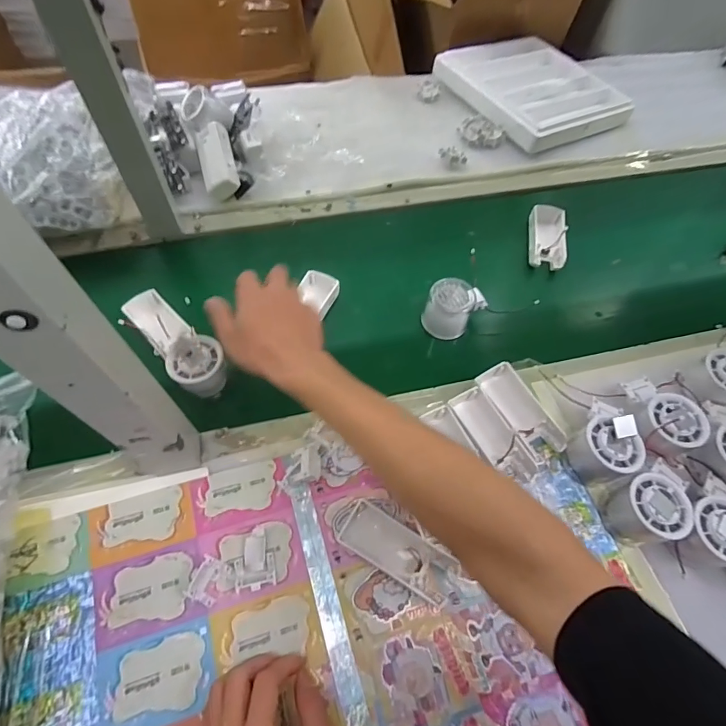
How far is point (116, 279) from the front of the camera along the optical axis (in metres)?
0.621

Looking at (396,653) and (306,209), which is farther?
(306,209)

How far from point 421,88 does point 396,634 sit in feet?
2.745

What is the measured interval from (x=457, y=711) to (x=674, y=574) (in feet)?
0.778

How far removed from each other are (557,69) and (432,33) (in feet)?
0.859

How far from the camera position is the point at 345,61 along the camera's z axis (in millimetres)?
1207

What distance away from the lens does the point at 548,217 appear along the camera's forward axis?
666 millimetres

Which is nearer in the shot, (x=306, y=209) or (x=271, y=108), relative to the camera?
(x=306, y=209)

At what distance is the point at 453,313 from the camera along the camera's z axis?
1.750ft

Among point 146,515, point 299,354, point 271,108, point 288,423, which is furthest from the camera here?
point 271,108

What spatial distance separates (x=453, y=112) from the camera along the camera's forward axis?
75.9 cm

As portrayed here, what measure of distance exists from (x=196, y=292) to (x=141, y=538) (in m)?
0.399

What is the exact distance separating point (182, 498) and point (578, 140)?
0.811m

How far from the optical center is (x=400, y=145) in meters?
0.731

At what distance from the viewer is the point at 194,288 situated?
0.684 m

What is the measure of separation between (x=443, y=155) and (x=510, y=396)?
1.349 feet

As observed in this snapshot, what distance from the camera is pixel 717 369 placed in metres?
0.472

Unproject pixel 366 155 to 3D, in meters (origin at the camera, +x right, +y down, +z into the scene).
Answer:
(0.006, -0.339, 0.715)

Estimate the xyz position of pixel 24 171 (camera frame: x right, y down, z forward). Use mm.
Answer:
(-424, -239, 547)

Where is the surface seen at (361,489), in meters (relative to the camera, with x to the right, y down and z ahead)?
(-0.002, 0.128, 0.443)

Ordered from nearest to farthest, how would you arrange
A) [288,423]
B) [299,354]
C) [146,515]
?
[299,354], [146,515], [288,423]

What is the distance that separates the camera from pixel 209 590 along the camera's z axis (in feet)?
1.271

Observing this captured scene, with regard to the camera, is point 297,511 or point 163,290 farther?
point 163,290
